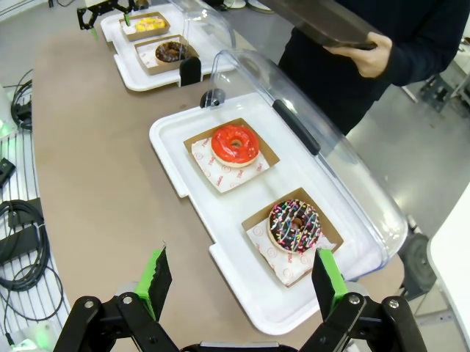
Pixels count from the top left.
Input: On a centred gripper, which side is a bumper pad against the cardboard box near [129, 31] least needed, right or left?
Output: right
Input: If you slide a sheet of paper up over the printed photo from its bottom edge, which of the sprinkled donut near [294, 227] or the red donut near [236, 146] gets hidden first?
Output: the sprinkled donut
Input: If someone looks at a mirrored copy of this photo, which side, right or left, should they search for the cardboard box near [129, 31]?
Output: right
